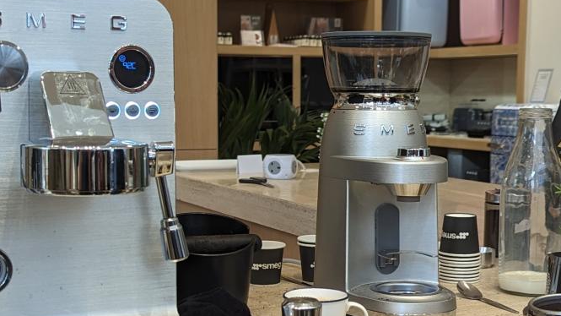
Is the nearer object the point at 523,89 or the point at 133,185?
the point at 133,185

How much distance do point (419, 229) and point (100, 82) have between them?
0.51 metres

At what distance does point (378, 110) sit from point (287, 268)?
0.53 m

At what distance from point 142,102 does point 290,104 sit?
3.57 meters

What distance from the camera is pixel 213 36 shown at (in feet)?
12.5

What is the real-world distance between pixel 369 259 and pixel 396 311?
101mm

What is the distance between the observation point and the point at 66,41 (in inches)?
34.5

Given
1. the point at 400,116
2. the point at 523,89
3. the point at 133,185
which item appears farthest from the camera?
the point at 523,89

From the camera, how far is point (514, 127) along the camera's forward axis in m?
4.25

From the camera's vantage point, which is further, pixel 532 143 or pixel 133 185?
pixel 532 143

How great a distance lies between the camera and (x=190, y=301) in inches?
41.0

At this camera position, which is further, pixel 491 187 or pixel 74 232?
pixel 491 187

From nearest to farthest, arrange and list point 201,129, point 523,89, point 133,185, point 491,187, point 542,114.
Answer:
point 133,185 → point 542,114 → point 491,187 → point 201,129 → point 523,89

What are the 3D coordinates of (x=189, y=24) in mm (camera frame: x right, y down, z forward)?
(-374, -547, 3746)

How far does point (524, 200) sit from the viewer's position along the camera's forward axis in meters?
1.44

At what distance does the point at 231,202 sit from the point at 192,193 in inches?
11.8

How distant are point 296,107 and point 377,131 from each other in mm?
3699

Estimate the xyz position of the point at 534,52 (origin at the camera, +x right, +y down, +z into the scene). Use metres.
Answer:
(1.38, -0.57, 5.03)

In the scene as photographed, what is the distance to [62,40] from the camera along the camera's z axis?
87 cm

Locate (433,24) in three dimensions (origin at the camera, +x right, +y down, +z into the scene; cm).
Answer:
(91, -79, 550)

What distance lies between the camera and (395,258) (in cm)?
122

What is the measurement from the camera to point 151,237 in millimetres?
931

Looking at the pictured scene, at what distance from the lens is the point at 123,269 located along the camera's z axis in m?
0.92
